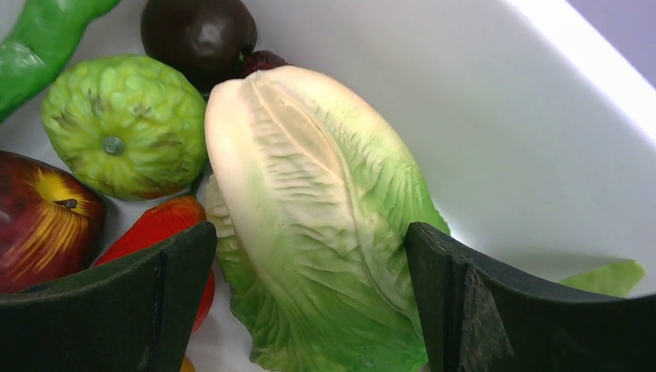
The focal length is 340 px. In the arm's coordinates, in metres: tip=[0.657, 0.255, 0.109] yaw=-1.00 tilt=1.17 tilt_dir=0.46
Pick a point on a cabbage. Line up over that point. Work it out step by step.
Cabbage: at (317, 194)
Where the gripper would land: (309, 228)
Gap right in the picture: about 0.000 m
Gap up in the picture: about 0.012 m
Picture right, in the arm's axes = (cos(yaw), sin(yaw)) = (cos(-1.00), sin(-1.00)) = (0.540, -0.841)
Picture up, in the arm's axes = (-sin(yaw), cos(yaw)) = (0.841, 0.540)
Move = gap right * picture right + gap up * picture up = 0.000 * (0.540, -0.841) + 0.012 * (0.841, 0.540) = (0.010, 0.006) m
New position = tip + move = (0.657, 0.255) + (0.010, 0.006) = (0.667, 0.261) m
Length of the move = sqrt(0.010^2 + 0.006^2) = 0.012 m
Lined up before moving (within 0.02 m)? 0.012 < 0.02, so yes
